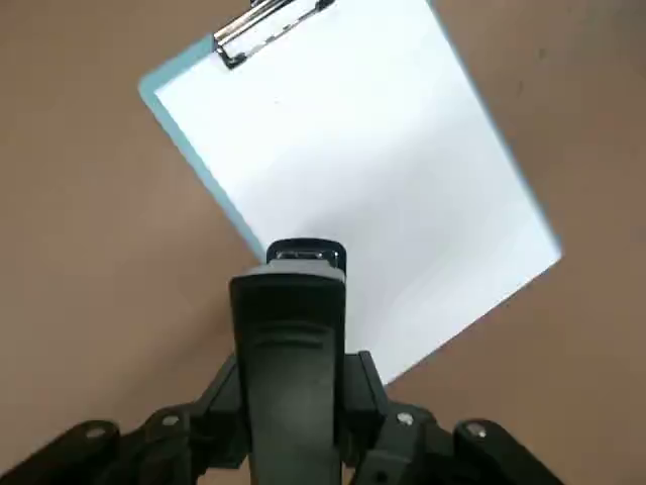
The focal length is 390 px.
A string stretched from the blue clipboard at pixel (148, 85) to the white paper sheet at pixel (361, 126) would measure 15.9 cm.
